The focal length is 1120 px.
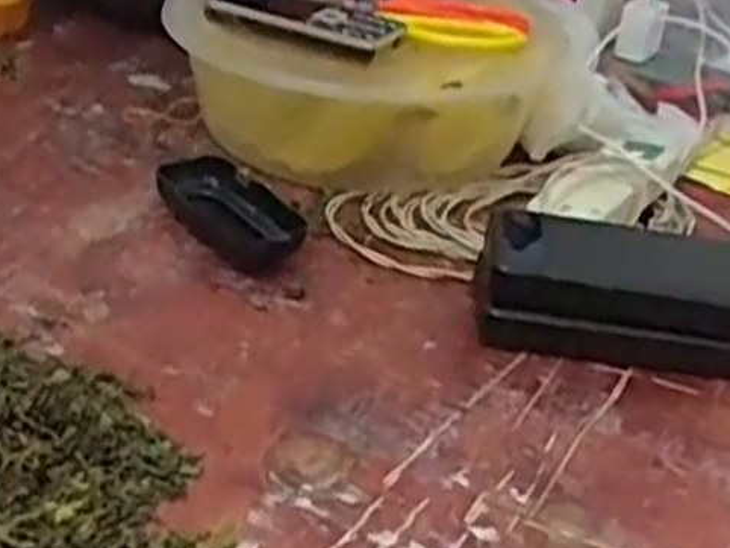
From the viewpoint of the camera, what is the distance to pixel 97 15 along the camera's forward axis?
0.99 metres

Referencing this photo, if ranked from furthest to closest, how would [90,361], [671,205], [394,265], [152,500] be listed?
1. [671,205]
2. [394,265]
3. [90,361]
4. [152,500]

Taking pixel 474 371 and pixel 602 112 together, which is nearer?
pixel 474 371

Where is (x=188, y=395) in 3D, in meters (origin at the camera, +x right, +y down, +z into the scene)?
(-0.087, 0.060, 0.548)

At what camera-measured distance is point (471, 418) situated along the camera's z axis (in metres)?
0.57

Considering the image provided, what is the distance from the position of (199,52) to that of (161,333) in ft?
0.75

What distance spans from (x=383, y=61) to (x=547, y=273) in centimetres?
18.4

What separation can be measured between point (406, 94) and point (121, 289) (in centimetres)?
21.6

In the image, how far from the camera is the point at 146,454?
49.9cm

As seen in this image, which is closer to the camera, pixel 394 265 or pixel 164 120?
pixel 394 265

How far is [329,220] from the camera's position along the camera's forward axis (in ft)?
2.34

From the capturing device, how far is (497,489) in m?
0.53

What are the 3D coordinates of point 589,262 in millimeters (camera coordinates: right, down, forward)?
(120, -6, 608)

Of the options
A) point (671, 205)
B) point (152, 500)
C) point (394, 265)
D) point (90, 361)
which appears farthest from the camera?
point (671, 205)

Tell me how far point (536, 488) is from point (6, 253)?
0.32m

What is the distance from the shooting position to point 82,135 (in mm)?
762

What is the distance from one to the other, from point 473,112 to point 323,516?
0.32 m

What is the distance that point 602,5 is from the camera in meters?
0.92

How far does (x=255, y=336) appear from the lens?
600 millimetres

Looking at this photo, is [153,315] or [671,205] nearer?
[153,315]

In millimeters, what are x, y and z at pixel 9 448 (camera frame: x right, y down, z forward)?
(-151, 75, 471)

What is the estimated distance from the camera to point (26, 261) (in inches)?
24.83

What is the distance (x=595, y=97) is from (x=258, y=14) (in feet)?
0.84
